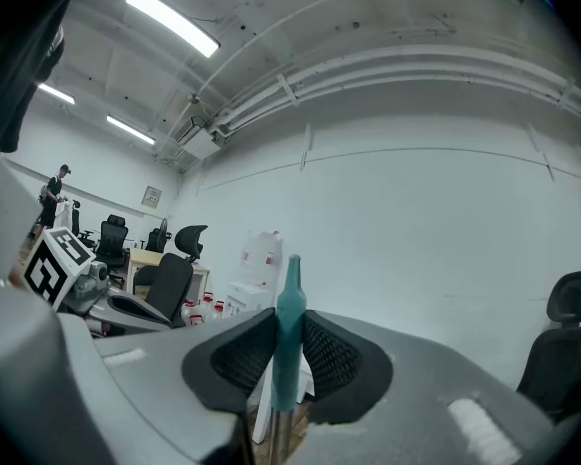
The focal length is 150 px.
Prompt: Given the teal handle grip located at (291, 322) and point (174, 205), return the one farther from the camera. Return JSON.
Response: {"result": "point (174, 205)"}

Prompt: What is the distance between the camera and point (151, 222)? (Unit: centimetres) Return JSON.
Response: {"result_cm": 353.6}

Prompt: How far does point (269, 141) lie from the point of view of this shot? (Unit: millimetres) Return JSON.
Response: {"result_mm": 1916}

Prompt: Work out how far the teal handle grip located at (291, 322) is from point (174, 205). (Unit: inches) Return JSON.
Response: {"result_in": 201.1}

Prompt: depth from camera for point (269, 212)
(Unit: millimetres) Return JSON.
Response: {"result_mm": 1524}

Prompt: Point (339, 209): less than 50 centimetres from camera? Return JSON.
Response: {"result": false}

